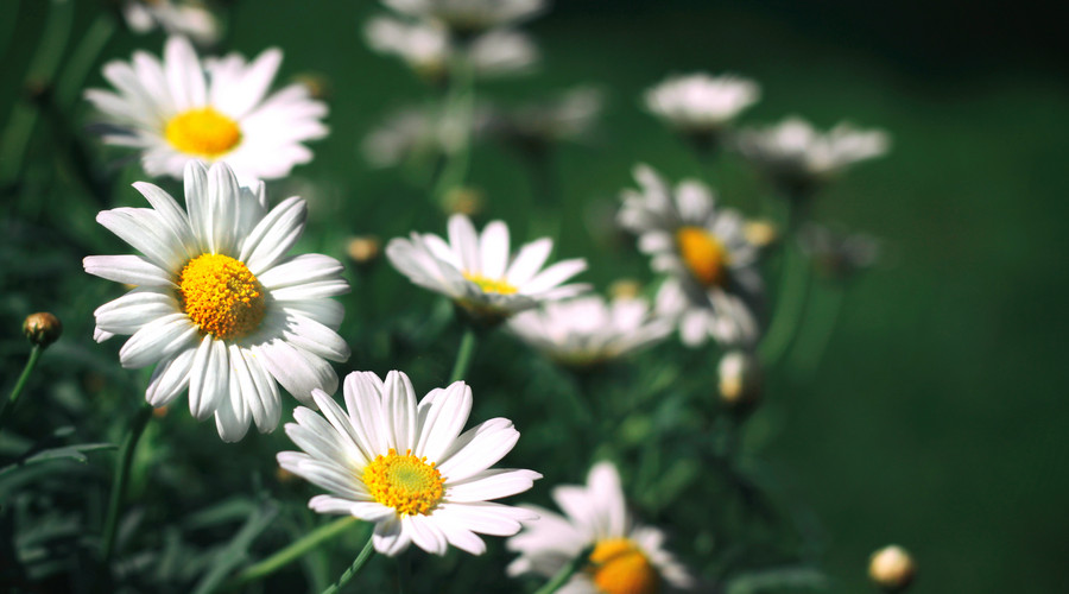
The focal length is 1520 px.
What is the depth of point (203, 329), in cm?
26.2
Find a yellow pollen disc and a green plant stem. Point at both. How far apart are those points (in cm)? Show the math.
Yellow pollen disc: at (221, 296), depth ~ 26.3 cm
Green plant stem: at (122, 479), depth ~ 27.0 cm
Offset in the image plane ~ 3.8 cm
Depth offset = 27.0 - 26.3 = 0.7 cm
Total distance = sqrt(offset in the image plane**2 + depth offset**2) = sqrt(3.8**2 + 0.7**2) = 3.9 cm
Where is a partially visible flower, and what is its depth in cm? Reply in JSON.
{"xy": [222, 299], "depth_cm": 26.3}
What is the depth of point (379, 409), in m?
0.259
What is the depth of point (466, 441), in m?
0.263
